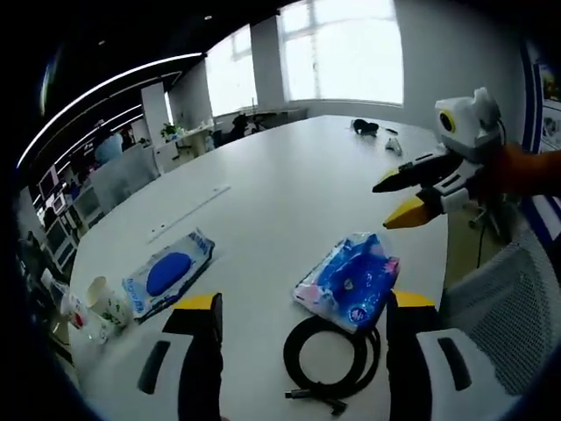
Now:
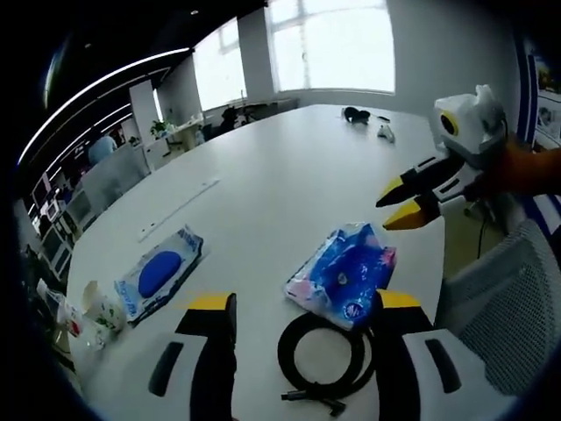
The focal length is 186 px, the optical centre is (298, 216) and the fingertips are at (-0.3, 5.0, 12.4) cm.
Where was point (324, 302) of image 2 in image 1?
[331, 306]
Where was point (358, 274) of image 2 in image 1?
[363, 281]
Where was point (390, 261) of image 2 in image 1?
[394, 270]
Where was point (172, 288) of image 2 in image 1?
[181, 288]
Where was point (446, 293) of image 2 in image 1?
[446, 303]
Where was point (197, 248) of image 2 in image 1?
[208, 251]
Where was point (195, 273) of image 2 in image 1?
[204, 275]
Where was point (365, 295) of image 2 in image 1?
[368, 300]
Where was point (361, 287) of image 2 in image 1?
[365, 293]
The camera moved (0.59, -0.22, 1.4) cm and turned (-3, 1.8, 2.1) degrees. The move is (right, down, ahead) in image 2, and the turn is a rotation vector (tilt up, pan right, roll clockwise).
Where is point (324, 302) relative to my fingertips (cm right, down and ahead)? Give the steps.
Same point in image 1: (331, 306)
Lens distortion: small
Without the rotation = (331, 306) rotated by (3, -1.8, -2.1) degrees = (327, 293)
Shift in y = 293 - 302 = -9 px, too small to triangulate
Estimated depth ≈ 17.3 cm
Right of the camera ≈ 2.6 cm
Down from the camera ≈ 8.8 cm
Offset = (right, down, depth) - fingertips = (2.6, 8.8, 17.3) - (-0.3, 5.0, 12.4) = (2.9, 3.8, 4.9) cm
Between the fingers? no
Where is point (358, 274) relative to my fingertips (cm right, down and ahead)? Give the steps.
Same point in image 1: (363, 281)
Lens distortion: small
Without the rotation = (363, 281) rotated by (3, -1.8, -2.1) degrees = (358, 267)
Shift in y = 267 - 274 = -7 px, too small to triangulate
Estimated depth ≈ 21.3 cm
Right of the camera ≈ 7.5 cm
Down from the camera ≈ 7.2 cm
Offset = (right, down, depth) - fingertips = (7.5, 7.2, 21.3) - (-0.3, 5.0, 12.4) = (7.8, 2.2, 8.9) cm
Between the fingers? no
